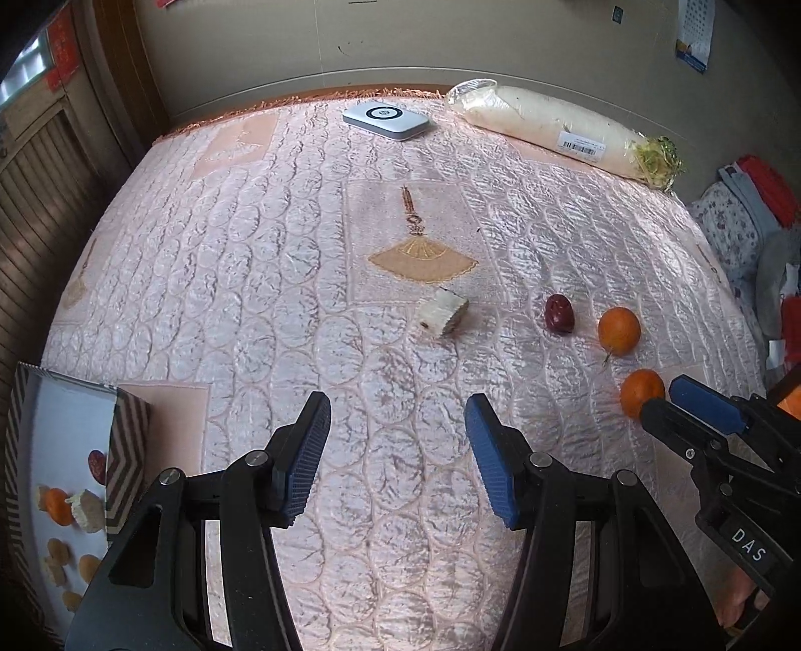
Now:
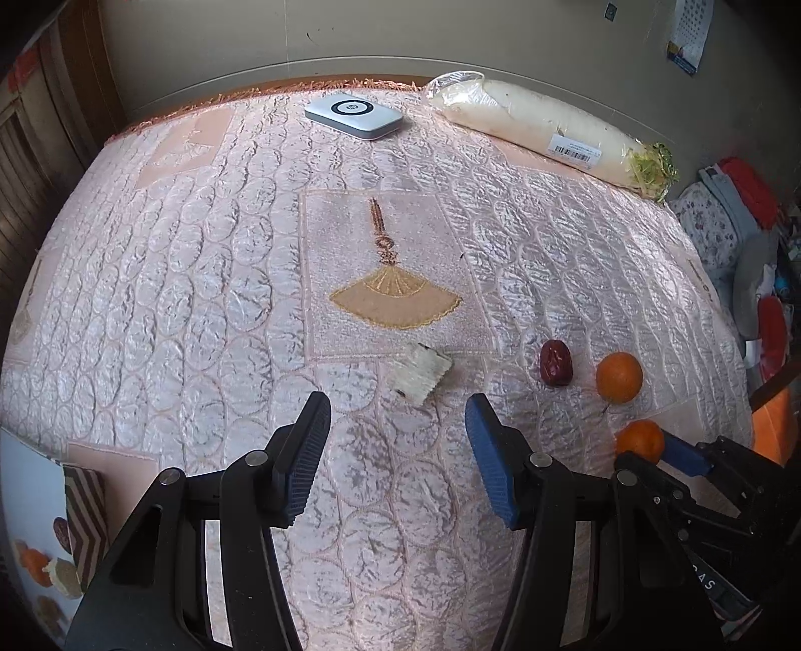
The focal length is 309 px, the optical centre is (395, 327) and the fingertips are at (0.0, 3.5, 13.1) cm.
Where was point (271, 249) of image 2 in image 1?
[319, 223]
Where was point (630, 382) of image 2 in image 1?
[628, 331]
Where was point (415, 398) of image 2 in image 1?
[436, 328]
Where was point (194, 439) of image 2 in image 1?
[245, 368]
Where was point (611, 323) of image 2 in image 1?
[613, 289]
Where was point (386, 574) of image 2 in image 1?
[405, 491]
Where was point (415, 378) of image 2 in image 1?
[436, 311]
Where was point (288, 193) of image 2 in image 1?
[332, 182]
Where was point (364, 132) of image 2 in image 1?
[395, 134]
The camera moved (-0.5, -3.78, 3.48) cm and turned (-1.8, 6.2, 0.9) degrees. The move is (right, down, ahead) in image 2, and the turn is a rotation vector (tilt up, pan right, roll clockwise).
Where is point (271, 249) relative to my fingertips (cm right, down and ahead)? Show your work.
Same point in image 1: (319, 223)
Lens distortion: small
Corrected for the turn = (319, 223) rotated by (1.8, -6.2, -0.9) degrees = (280, 210)
Disparity in y = 210 - 249 = -39 px
Pixels from centre = 210 - 327 = -117 px
Depth = (focal length * move down - pixels from centre * move ahead) / disparity = (309 * (-3.78) - (-117) * 3.48) / (-39) = (-1168.02 - (-407.16)) / (-39) = -760.86 / (-39) = 19.5 cm
Right of the camera ~ -8.6 cm
Down from the camera ~ -5.4 cm
From the fingertips = (right, down, depth) - fingertips = (-8.6, -5.4, 19.5) - (0.0, 3.5, 13.1) = (-8.6, -8.9, 6.4) cm
If I closed now, would that point be between the fingertips? no
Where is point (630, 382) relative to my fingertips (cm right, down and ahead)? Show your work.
Same point in image 1: (628, 331)
Lens distortion: too large to triangulate
Depth by eye ~ 14.3 cm
Right of the camera ~ 14.0 cm
Down from the camera ~ 3.3 cm
From the fingertips = (right, down, depth) - fingertips = (14.0, 3.3, 14.3) - (0.0, 3.5, 13.1) = (14.0, -0.2, 1.2) cm
If I closed now, would that point be between the fingertips? no
